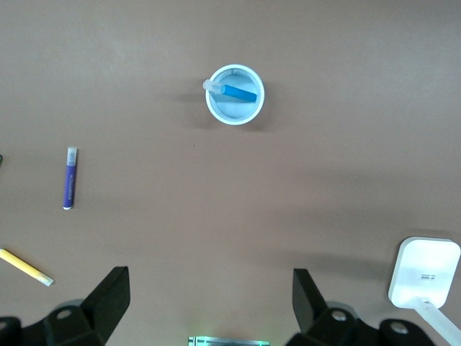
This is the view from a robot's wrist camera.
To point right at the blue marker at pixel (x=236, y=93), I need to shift 21 mm to the right and 157 mm up.
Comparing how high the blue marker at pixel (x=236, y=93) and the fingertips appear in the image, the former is higher.
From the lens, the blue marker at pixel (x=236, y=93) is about 455 mm away.
